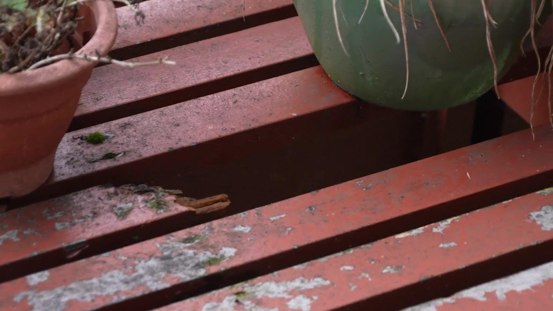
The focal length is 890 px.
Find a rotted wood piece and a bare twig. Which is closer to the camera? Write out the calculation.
Rotted wood piece: pixel (205, 204), depth ≈ 99.9 cm
Bare twig: pixel (99, 60), depth ≈ 87.5 cm
Depths: 87.5 < 99.9
Closer to the camera: bare twig
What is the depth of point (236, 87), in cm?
112.9
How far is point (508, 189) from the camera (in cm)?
97.6
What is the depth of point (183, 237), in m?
0.942
